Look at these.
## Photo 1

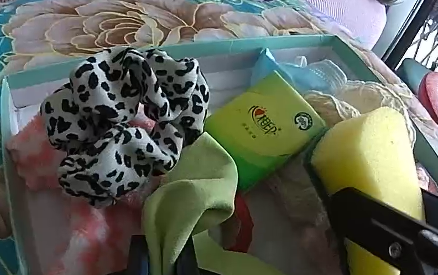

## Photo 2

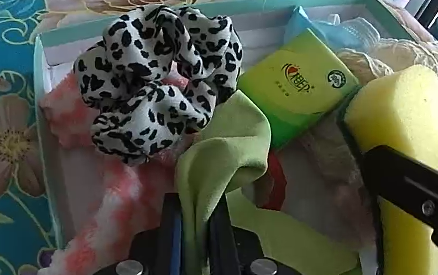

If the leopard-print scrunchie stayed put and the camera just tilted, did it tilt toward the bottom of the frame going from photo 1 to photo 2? yes
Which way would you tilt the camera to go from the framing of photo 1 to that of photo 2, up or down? down
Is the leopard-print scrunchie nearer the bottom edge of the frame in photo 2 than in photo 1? no
